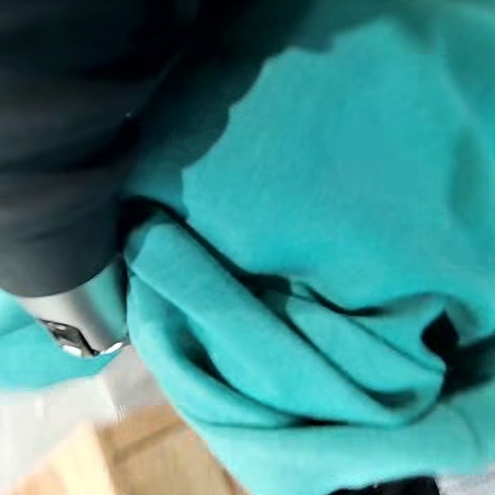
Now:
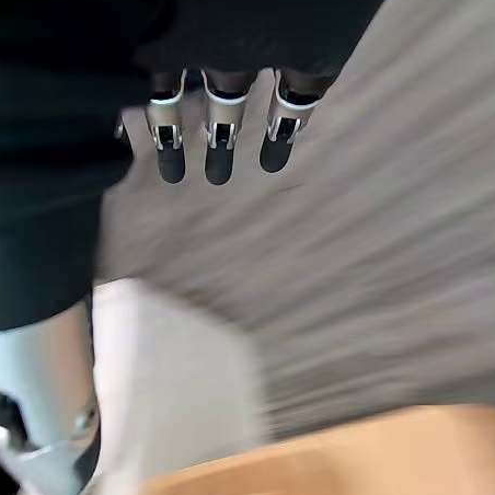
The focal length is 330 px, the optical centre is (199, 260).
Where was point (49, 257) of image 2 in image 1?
on the gripper
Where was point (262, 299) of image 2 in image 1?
hidden
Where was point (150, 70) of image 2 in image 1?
on the gripper
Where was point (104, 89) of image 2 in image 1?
on the gripper
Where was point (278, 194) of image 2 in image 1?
hidden
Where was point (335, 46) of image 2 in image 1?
on the gripper
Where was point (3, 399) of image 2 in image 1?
on the gripper
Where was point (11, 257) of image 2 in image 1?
on the gripper
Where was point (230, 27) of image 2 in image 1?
on the gripper
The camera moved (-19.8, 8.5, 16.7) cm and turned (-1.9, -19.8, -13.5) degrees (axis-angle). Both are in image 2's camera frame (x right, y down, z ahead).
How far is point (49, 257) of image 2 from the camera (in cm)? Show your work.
Same point in image 1: it moves with the camera, so can't triangulate
Depth by eye ≈ 8.0 cm
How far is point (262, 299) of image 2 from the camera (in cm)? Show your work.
Same point in image 1: hidden, so can't triangulate
Depth by eye ≈ 89.2 cm
